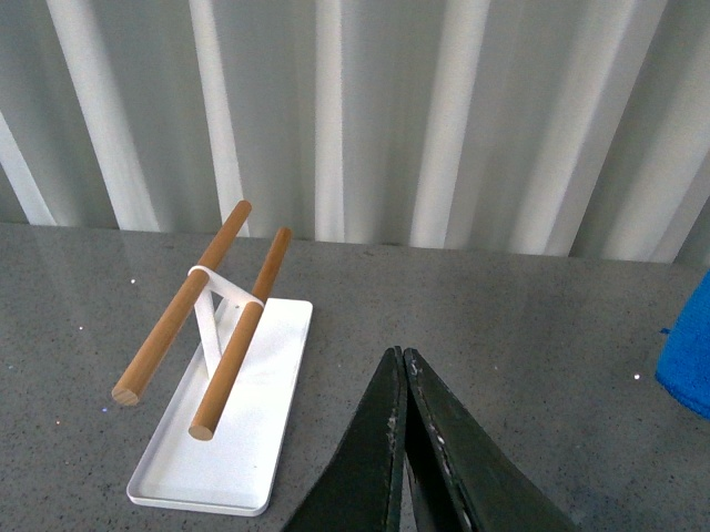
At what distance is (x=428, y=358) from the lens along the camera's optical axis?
0.48 meters

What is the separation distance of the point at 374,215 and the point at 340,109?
0.18 metres

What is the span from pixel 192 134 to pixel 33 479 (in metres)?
0.46

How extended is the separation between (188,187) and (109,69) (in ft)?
0.64

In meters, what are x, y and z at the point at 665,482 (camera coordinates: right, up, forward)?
(0.262, -0.178, 0.371)

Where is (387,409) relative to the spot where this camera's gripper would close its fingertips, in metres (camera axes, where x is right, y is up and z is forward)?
(-0.003, -0.002, -0.025)

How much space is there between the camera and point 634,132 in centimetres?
59.3

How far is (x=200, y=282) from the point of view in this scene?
0.34 m

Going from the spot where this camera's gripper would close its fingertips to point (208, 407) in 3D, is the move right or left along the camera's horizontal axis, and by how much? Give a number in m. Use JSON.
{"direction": "left", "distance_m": 0.100}

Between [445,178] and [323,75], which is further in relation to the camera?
[445,178]

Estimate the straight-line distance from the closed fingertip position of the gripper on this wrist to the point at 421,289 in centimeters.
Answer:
49.4

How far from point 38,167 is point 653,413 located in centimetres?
83.1

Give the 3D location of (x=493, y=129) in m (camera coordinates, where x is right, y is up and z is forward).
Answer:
(0.184, 0.191, 0.586)

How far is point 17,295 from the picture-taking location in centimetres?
54.5

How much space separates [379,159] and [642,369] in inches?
16.13

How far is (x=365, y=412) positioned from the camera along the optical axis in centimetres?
7.6

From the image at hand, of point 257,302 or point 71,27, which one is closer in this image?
point 257,302

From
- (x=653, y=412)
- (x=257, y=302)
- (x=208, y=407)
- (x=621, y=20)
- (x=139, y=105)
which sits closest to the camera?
(x=208, y=407)

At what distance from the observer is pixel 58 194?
672 mm

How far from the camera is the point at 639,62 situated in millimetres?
516

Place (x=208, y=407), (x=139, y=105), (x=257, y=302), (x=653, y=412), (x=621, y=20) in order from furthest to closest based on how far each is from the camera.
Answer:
(x=139, y=105) → (x=621, y=20) → (x=653, y=412) → (x=257, y=302) → (x=208, y=407)

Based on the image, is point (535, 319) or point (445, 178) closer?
point (535, 319)

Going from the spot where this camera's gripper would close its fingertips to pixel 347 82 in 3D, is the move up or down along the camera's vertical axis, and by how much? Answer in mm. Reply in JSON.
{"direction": "up", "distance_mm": 250}

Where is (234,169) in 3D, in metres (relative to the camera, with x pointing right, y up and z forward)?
(-0.164, 0.142, 0.605)

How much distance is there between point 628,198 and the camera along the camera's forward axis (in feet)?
2.10

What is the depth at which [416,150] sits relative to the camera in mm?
616

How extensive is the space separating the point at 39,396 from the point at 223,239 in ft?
0.78
